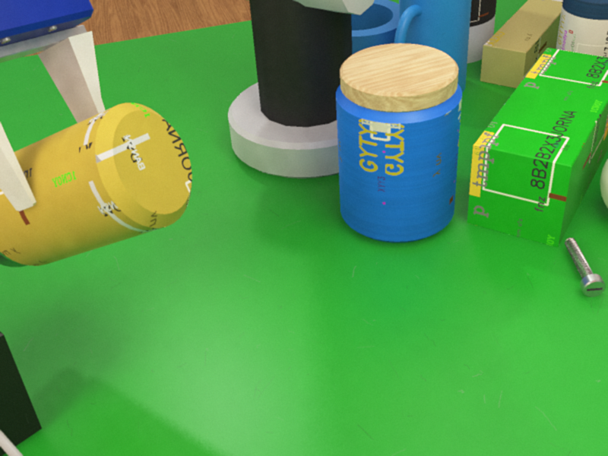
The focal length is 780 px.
Relative to the camera, the box at (542, 149) sits at a depth of 54 cm.
The box at (542, 149) lies at a distance from the bolt at (589, 279) of about 10 cm.
For pixel (549, 159) versus the jar at (96, 186), closer to the camera is the jar at (96, 186).
From where the picture was taken, pixel (16, 64) is about 89 cm away.
Measured from the camera, the bolt at (589, 279) is 51 cm away.
Measured from the camera, pixel (357, 246) is 58 cm away.
Of pixel (304, 399) and pixel (68, 262), the one sitting further away is pixel (68, 262).
